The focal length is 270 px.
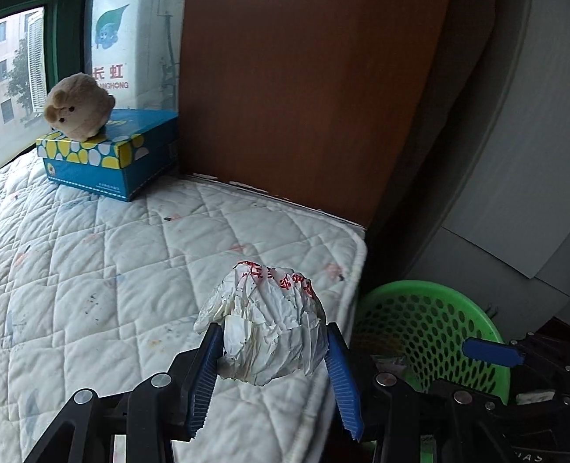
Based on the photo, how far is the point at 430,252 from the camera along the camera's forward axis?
2.009 feet

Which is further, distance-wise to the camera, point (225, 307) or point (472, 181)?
point (472, 181)

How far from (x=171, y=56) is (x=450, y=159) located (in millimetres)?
928

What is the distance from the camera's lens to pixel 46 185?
33.6 centimetres

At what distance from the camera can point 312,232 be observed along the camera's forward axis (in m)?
0.334

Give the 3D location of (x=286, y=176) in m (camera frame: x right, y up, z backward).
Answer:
(0.003, 0.074, -0.361)

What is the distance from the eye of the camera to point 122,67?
64.7 centimetres

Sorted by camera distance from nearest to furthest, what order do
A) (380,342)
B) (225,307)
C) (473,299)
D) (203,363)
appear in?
(203,363)
(225,307)
(380,342)
(473,299)

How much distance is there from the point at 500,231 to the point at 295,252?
54.5cm

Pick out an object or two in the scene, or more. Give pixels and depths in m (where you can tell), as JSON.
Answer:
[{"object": "blue tissue box", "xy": [113, 165], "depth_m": 0.279}, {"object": "plush toy", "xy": [76, 105], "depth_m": 0.223}, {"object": "green perforated basket", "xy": [486, 336]}]

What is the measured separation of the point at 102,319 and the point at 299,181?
0.287m

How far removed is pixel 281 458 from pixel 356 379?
0.140 metres

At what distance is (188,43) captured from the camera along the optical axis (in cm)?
27.1

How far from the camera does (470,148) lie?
467 millimetres

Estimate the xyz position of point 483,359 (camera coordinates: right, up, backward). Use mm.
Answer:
(170, -101, -163)

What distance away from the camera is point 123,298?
22.2 centimetres

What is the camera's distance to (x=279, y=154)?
344 millimetres

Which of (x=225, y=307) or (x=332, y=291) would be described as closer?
(x=225, y=307)
